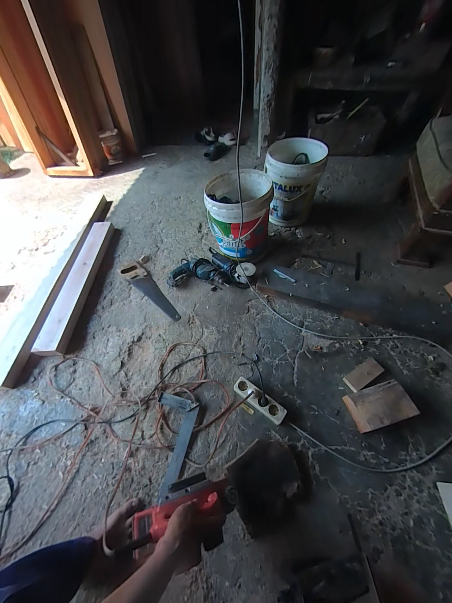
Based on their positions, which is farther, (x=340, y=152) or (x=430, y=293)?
(x=340, y=152)

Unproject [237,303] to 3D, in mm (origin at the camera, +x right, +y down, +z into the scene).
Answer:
(53, 8, 1085)

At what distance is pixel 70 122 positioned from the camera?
5.477 feet

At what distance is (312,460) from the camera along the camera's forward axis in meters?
0.733

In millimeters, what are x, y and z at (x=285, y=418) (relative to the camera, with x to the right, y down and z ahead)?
(211, 414, 796)

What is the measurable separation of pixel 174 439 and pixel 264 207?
3.180 ft

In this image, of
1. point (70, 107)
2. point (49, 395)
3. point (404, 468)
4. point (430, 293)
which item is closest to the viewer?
point (404, 468)

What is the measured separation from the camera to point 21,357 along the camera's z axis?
96.7 centimetres

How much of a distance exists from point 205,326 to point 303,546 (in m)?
0.759

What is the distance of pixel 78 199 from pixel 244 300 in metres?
1.536

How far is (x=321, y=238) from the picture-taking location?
51.09 inches

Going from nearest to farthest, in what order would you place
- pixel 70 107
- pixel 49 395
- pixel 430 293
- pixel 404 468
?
pixel 404 468, pixel 49 395, pixel 430 293, pixel 70 107

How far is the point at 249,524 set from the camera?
65.9 centimetres

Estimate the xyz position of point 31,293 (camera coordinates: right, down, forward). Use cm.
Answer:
(-104.9, -4.3, 121.6)

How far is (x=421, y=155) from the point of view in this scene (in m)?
1.063

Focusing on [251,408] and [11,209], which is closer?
[251,408]

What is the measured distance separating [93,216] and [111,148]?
0.863 metres

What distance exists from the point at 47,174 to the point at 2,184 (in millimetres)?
424

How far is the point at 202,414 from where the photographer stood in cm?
83.6

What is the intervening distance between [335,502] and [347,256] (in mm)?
1041

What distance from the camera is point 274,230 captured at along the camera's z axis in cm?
137.8

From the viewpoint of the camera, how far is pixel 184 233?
141.6cm

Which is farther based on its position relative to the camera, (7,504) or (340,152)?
(340,152)
